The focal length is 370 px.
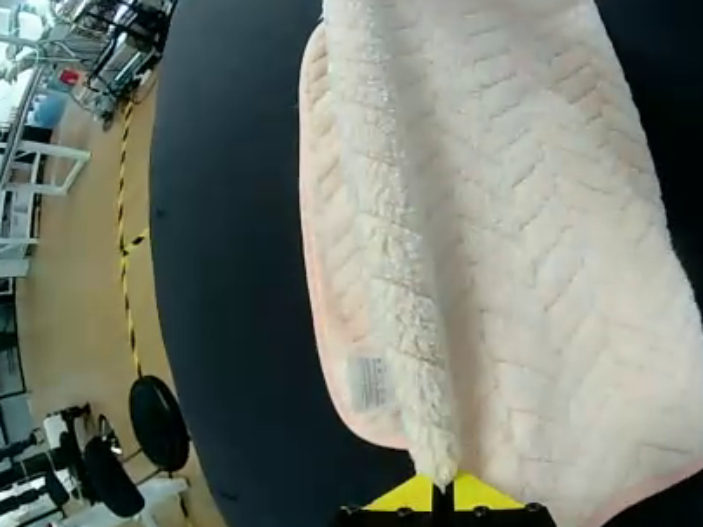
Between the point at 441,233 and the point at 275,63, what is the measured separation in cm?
24.2

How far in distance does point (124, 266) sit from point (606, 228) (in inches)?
76.80

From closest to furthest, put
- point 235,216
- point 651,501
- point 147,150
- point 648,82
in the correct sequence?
point 651,501 → point 648,82 → point 235,216 → point 147,150

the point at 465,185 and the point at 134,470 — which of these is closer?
the point at 465,185

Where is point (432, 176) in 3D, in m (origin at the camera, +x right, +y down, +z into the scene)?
(0.032, -0.037, 0.149)

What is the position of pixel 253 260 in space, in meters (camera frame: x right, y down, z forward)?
(-0.073, -0.004, 0.268)

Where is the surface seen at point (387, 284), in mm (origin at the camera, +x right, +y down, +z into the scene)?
(12, 7, 126)

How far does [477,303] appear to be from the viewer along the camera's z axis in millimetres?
138

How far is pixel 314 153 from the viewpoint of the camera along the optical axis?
238 millimetres

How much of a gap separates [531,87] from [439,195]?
8.5 cm

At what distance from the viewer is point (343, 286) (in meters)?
0.217

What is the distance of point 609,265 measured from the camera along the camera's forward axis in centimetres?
13.9

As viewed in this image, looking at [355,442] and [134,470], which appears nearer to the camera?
[355,442]

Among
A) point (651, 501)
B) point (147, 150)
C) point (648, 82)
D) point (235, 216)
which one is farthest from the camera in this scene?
point (147, 150)

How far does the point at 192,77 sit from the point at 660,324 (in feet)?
1.492

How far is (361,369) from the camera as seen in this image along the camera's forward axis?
0.675 ft

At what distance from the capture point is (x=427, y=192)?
0.482 feet

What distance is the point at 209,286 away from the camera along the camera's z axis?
0.947 feet

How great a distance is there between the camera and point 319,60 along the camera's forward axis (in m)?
0.249

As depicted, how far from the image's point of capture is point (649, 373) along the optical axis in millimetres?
122

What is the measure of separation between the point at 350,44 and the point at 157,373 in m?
1.673

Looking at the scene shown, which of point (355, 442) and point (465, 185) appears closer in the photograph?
point (465, 185)

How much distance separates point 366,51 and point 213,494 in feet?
1.190
